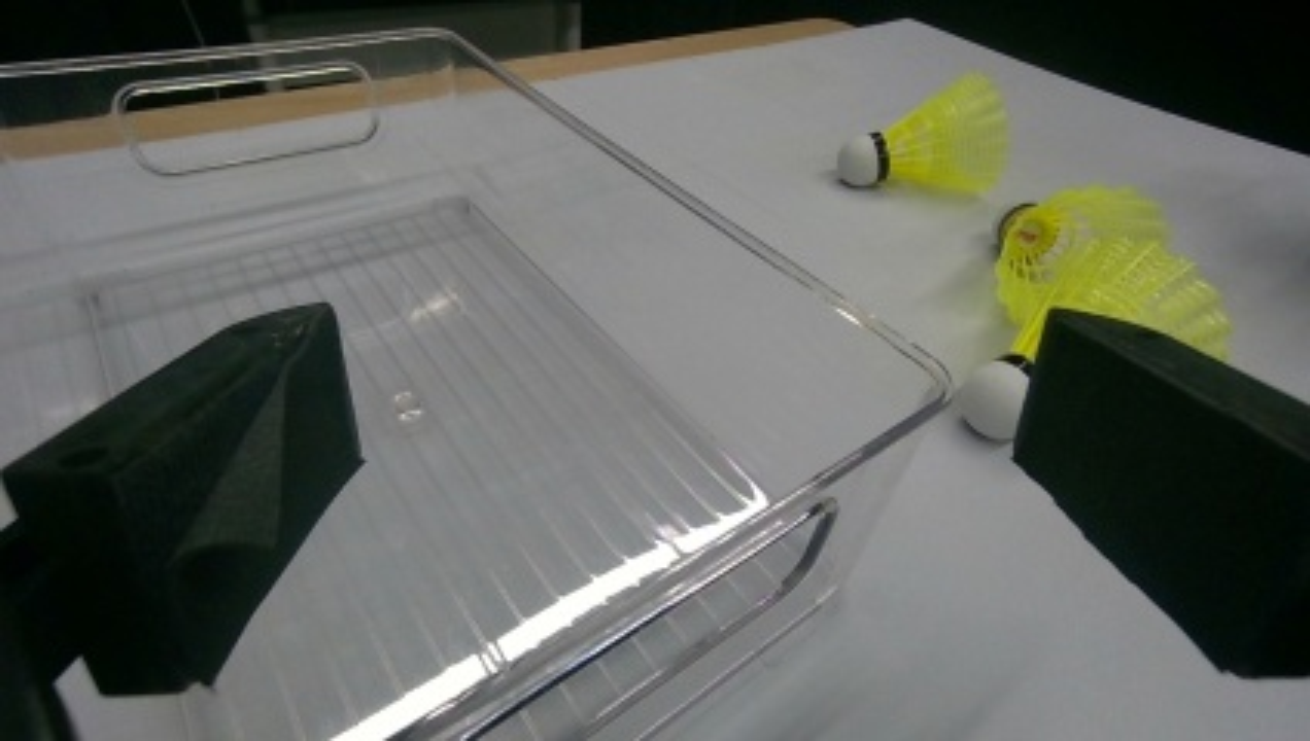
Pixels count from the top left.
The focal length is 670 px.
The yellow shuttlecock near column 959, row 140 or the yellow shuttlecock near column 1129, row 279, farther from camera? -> The yellow shuttlecock near column 959, row 140 lies farther out.
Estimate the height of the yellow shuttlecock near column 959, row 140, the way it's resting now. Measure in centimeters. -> I'd say 5.5 cm.
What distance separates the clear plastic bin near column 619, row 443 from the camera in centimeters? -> Depth: 22.0 cm.
